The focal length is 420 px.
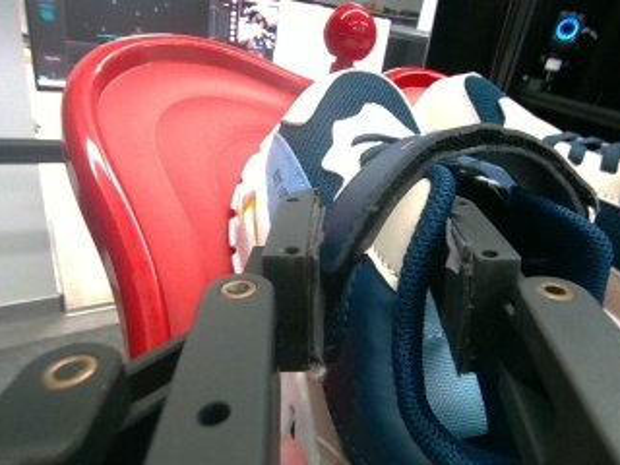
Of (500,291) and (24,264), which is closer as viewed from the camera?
(500,291)

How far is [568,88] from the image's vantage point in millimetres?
1209

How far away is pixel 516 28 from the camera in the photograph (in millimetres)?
1204

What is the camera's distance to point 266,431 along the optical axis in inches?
1.94

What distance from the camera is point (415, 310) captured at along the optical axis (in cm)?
9.2

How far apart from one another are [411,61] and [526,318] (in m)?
1.894

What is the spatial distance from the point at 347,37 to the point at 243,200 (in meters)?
0.125

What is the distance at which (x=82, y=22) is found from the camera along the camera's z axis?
1.249 meters

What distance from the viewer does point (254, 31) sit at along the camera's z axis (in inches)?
61.41

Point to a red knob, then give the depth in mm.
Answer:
(353, 30), 238 mm

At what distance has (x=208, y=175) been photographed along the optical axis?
0.196m

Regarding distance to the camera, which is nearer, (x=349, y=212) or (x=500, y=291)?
(x=500, y=291)

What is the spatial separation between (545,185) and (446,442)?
0.231ft

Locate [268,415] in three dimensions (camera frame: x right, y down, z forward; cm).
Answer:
(-0.5, 2.2, 5.2)

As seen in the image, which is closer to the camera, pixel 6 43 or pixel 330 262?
pixel 330 262

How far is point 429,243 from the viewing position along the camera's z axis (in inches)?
3.58

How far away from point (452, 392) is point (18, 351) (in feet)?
5.406

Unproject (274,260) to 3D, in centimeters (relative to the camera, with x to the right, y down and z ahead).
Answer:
(-0.7, 0.5, 8.3)
